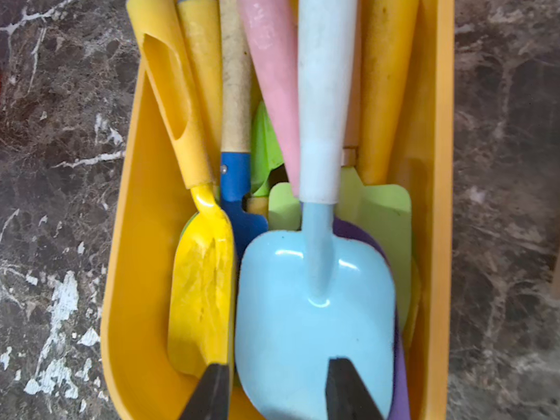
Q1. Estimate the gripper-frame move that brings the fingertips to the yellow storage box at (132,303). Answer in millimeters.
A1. left 78, down 54, forward 83

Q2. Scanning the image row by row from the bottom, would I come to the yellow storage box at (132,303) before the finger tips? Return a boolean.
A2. False

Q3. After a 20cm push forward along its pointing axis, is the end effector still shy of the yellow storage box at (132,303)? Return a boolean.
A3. False

